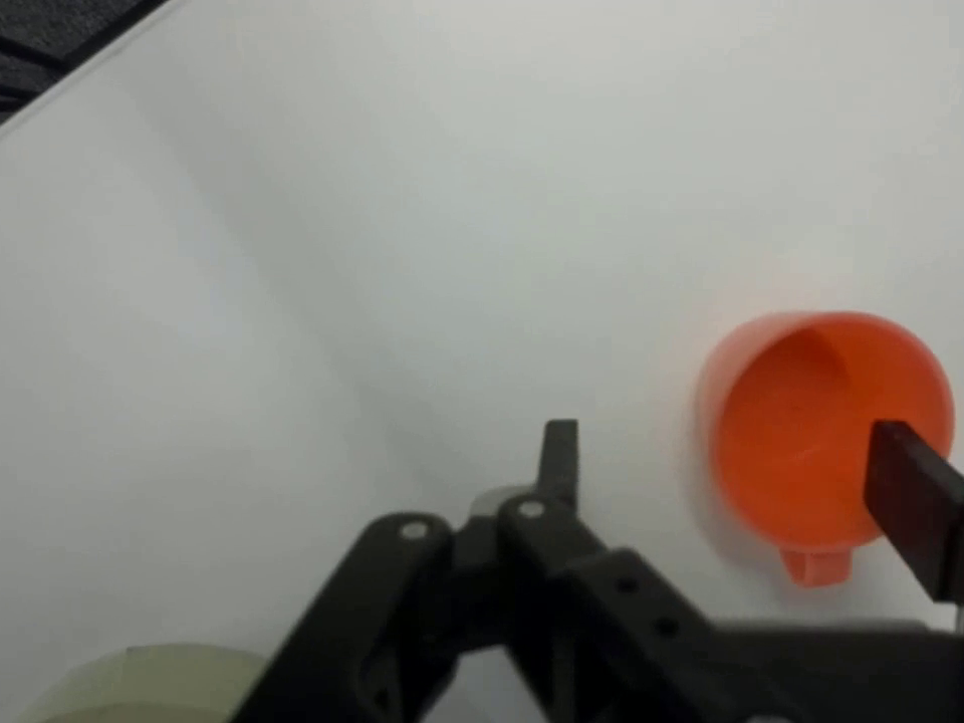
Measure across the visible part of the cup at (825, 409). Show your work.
True size ≈ 6.4 cm
Endpoints: (735, 518), (897, 324)
Size in the image = sqrt((897 - 735)^2 + (518 - 324)^2) = 253 px
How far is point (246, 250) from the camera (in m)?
0.190
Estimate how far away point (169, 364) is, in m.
0.196
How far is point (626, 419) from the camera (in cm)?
21.2
